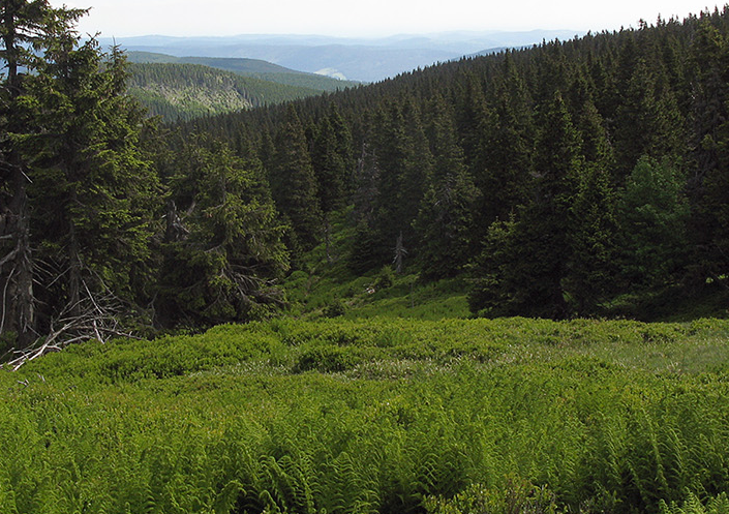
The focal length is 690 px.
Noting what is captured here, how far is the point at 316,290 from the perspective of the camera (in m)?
67.8

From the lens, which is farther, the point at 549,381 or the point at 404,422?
the point at 549,381

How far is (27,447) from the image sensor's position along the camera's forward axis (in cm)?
706

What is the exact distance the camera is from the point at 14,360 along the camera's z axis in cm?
1912

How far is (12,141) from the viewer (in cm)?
2238

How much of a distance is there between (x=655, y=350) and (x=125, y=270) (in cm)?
1902

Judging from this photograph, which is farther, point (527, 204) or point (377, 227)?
point (377, 227)

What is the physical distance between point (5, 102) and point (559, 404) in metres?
21.5

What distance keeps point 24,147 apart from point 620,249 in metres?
30.6

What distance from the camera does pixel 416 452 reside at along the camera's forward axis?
21.6 feet

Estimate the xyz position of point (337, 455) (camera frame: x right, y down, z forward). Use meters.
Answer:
(-0.28, 1.88, 6.65)

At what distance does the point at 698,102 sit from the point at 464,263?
19.9 meters

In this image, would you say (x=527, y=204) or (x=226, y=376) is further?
(x=527, y=204)

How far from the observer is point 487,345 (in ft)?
59.2

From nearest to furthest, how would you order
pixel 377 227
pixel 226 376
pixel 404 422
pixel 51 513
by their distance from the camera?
pixel 51 513 < pixel 404 422 < pixel 226 376 < pixel 377 227

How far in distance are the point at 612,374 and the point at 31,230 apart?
20468mm

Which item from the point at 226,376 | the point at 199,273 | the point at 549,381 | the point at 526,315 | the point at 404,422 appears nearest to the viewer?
the point at 404,422

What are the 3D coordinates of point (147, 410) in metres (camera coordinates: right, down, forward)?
(-3.31, 2.33, 10.20)

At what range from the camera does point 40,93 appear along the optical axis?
898 inches

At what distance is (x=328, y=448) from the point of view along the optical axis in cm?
664

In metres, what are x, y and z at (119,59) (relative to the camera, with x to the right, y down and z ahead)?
(-10.40, -8.40, 27.98)

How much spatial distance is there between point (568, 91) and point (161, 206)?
43958 mm

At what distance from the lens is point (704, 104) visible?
4930 centimetres
